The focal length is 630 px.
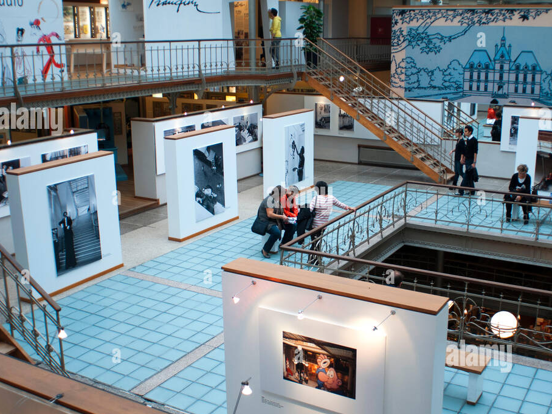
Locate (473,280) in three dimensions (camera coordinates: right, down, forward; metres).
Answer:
(2.58, 0.96, 8.06)

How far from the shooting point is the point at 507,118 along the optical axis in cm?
1797

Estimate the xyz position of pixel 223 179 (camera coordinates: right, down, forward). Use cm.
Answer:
(-124, -64, 1491)

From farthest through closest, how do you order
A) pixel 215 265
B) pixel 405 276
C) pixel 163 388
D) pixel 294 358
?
pixel 405 276, pixel 215 265, pixel 163 388, pixel 294 358

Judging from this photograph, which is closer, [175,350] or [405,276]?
[175,350]

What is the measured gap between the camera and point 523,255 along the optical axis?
44.3 ft

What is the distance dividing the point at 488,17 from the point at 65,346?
54.9 ft

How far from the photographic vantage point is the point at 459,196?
1475 cm

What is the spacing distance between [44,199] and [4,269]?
2.62 m

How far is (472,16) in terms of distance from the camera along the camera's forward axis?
20.3 meters

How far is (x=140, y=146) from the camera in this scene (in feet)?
53.4

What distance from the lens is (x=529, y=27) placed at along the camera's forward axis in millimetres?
19381

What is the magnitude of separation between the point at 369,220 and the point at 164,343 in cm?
643

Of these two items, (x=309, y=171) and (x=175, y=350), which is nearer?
(x=175, y=350)

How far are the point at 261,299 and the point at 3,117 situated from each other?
353 inches

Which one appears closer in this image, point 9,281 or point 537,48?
point 9,281

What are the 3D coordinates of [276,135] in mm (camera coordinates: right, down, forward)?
(29, -1829, 16201)

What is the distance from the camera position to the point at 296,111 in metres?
17.2

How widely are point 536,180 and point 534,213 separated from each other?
3.53 ft

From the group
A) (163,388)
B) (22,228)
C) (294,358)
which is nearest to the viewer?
(294,358)

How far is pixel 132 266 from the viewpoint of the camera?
1252 centimetres

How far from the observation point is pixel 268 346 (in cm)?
633

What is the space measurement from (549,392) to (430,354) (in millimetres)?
3315
